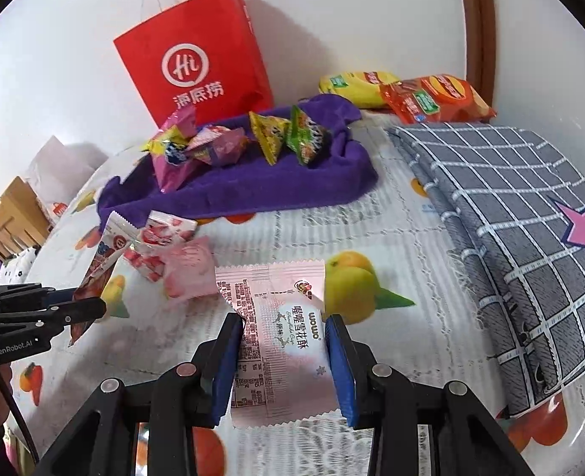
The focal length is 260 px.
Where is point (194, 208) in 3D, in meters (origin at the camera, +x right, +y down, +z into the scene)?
(-0.106, -0.033, 0.266)

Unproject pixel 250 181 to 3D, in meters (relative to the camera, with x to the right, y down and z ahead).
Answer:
(-0.040, -0.055, 0.242)

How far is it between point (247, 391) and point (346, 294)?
10.8cm

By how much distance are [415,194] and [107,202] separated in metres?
0.392

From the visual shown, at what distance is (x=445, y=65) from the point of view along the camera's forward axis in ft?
1.382

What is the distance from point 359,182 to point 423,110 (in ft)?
0.672

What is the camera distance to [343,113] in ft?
1.003

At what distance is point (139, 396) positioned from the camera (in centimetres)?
5.9

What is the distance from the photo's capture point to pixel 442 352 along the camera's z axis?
5.39 inches

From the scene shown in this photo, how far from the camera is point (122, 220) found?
18.2 centimetres

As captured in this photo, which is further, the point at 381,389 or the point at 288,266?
the point at 288,266

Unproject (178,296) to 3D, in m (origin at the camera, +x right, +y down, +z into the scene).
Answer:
(-0.091, 0.046, 0.191)

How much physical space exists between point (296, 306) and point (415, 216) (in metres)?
0.163

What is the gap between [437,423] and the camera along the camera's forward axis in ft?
0.181

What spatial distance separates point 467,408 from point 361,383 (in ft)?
0.116

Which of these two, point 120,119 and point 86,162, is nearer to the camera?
point 120,119

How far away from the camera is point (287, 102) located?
1.713 ft

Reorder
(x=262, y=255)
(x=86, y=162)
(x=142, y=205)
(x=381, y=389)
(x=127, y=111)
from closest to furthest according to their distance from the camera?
(x=381, y=389) < (x=262, y=255) < (x=142, y=205) < (x=127, y=111) < (x=86, y=162)

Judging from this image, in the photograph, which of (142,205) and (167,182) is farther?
(167,182)

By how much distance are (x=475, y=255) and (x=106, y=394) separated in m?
0.229

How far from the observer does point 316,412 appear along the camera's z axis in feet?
0.307

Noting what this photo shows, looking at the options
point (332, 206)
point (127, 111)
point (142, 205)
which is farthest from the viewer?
point (127, 111)

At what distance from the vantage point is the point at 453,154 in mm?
229
